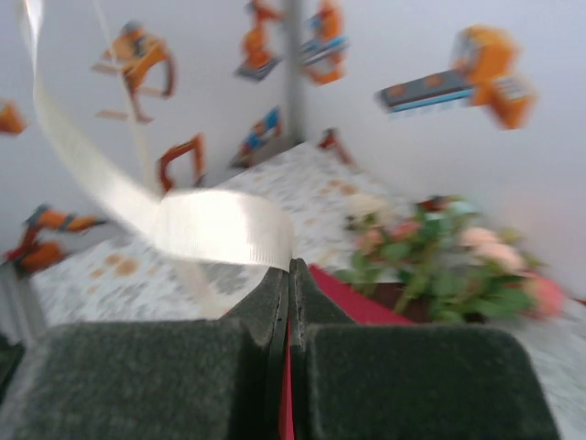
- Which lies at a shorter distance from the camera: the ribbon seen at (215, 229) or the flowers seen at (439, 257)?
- The ribbon.
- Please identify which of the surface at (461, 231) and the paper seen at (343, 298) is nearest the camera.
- The paper seen at (343, 298).
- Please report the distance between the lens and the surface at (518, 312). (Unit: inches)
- 21.5 inches.
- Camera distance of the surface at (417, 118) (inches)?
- 27.8 inches.
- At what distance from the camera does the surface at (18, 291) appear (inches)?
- 25.9 inches.
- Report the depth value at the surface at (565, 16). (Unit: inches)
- 18.2 inches.
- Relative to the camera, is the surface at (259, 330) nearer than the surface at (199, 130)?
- Yes.
